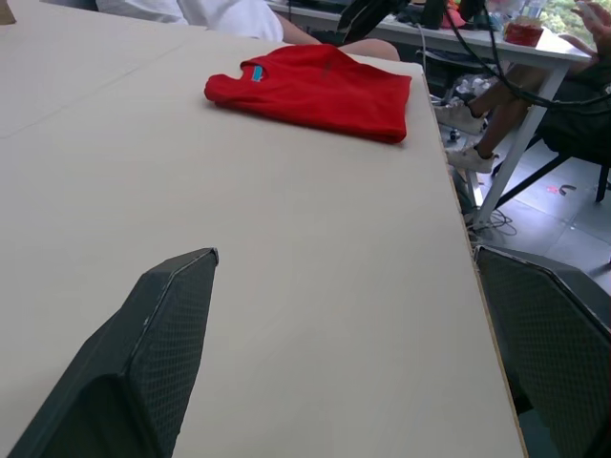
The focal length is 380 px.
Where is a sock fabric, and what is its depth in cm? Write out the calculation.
Position in the image: (304, 85)
Endpoints: (242, 70), (406, 103)
Size in pixels = √((406 − 242)² + (103 − 70)²) = 167 px
Physical size ≈ 21.8 cm
Distance = focal length × physical size ÷ size in pixels = 380 × 21.8 ÷ 167 = 49.6 cm
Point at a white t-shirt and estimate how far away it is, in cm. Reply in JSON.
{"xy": [246, 18], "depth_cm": 89.5}
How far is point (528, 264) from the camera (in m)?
0.08
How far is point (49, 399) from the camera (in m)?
0.05
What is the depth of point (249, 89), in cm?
43.0
